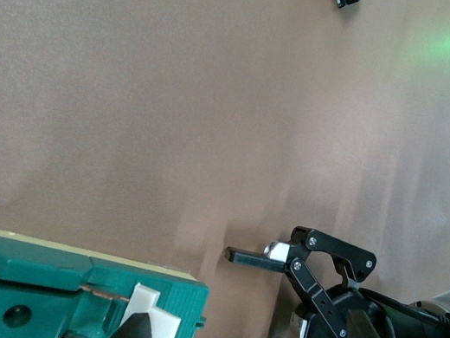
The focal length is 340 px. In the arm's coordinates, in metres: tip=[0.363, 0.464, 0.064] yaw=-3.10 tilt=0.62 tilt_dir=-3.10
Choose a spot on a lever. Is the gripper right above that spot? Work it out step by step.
Lever: at (162, 327)
Spot straight below the gripper: (204, 285)
Error right in the picture ≈ -0.034 m
Error up in the picture ≈ -0.006 m
Picture right, in the arm's axes = (cos(yaw), sin(yaw)) = (cos(-3.10), sin(-3.10)) = (-0.999, -0.042)
Picture up, in the arm's axes = (-sin(yaw), cos(yaw)) = (0.042, -0.999)
Move = error right · picture right + error up · picture up = -0.034 · (-0.999, -0.042) + (-0.006) · (0.042, -0.999) = (0.034, 0.007) m
Goal = tip + move = (0.363, 0.464) + (0.034, 0.007) = (0.397, 0.471) m
Length of the move = √(0.034² + 0.007²) = 0.035 m
Lined up (within 0.02 m)? 0.035 ≥ 0.02, so no
